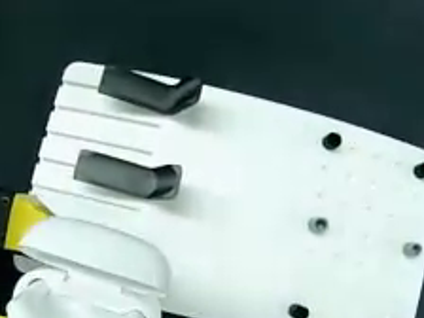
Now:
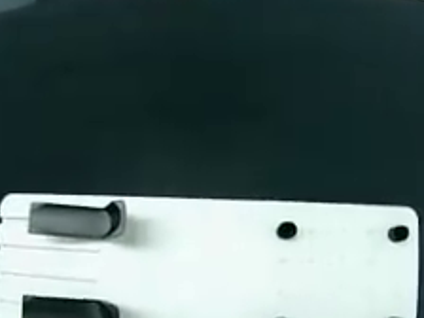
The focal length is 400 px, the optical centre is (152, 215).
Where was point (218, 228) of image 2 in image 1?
[273, 126]
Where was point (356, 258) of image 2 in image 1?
[386, 182]
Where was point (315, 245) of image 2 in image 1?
[353, 161]
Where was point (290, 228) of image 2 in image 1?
[335, 139]
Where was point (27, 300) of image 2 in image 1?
[85, 154]
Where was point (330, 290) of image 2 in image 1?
[362, 204]
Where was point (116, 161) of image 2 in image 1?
[186, 53]
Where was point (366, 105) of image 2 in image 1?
[407, 61]
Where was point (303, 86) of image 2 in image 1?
[358, 32]
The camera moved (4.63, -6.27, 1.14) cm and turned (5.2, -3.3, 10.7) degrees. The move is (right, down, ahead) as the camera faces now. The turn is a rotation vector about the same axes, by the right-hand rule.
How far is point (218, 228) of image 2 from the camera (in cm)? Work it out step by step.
Same point in image 1: (273, 126)
Lens distortion: too large to triangulate
Depth ≈ 25.5 cm
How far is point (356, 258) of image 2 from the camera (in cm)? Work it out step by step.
Same point in image 1: (386, 182)
Lens distortion: too large to triangulate
Depth ≈ 23.7 cm
